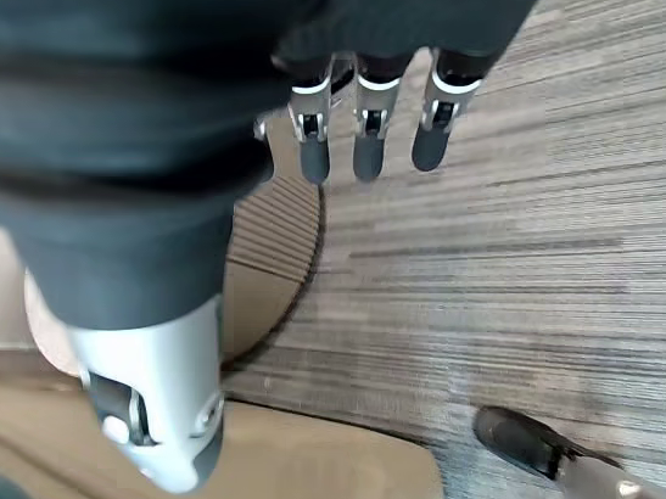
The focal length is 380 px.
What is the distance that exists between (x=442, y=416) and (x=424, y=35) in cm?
65.4

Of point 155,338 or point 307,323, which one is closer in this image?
point 155,338

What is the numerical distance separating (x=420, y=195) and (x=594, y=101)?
291mm

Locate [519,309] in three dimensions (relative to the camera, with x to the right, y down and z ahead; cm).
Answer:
(28.3, 9.3, 62.2)

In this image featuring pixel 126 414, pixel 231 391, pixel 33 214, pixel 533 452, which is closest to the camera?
pixel 33 214

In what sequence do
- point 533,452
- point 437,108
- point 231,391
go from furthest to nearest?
point 231,391 → point 533,452 → point 437,108

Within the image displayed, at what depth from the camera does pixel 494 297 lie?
0.641 metres

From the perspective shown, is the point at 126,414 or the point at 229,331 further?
the point at 229,331

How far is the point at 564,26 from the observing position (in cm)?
69.8

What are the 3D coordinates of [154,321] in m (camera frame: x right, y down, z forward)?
(-0.033, 0.013, 0.067)

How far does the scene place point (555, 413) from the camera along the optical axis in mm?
569

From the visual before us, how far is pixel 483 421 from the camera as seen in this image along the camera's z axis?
582 mm

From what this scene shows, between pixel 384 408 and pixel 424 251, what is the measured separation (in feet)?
0.927

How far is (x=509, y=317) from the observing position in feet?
2.049

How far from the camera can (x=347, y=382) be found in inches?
27.97

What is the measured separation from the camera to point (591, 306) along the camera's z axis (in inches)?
23.06

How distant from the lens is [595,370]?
1.852 ft

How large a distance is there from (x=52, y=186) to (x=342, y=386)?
0.715 metres

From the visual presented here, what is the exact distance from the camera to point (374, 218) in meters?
0.770

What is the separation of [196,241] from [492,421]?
0.611 meters

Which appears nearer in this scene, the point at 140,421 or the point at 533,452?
the point at 140,421

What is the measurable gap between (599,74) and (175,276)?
791 mm

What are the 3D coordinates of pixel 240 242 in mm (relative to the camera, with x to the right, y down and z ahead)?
(-145, -10, 589)
